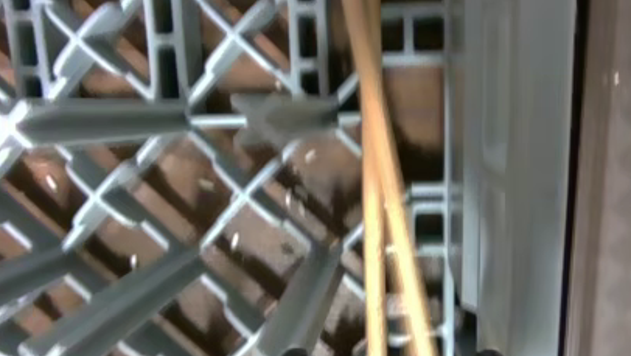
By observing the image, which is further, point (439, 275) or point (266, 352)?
point (439, 275)

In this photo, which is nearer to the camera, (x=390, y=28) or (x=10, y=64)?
(x=390, y=28)

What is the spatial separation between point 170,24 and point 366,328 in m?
0.131

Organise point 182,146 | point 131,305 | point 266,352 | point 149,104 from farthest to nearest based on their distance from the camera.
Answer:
point 182,146
point 149,104
point 131,305
point 266,352

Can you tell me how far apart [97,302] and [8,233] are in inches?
3.86

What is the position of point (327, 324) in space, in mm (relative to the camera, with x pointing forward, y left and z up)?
(197, -5, -57)

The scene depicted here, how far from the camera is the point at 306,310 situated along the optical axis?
135 mm

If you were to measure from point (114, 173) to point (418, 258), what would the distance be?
0.373 feet

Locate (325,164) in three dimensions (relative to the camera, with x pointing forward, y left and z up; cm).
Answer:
(18.5, -0.4, 0.5)

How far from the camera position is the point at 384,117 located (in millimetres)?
167

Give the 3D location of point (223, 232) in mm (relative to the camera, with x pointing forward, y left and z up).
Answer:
(196, 34, -21)

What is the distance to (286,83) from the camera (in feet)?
0.578

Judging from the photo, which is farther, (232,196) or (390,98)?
(232,196)

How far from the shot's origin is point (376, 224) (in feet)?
0.565

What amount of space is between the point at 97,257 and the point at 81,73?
71mm

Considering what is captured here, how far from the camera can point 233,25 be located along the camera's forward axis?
0.176 meters

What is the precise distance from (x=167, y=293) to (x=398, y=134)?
9.3 centimetres

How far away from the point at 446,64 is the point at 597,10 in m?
0.058

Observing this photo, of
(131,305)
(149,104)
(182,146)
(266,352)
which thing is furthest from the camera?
(182,146)

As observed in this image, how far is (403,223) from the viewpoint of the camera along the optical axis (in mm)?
171

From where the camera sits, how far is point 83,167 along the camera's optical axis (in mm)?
197

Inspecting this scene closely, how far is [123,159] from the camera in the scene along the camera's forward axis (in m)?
0.197

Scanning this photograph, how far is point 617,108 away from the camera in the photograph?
0.554 feet
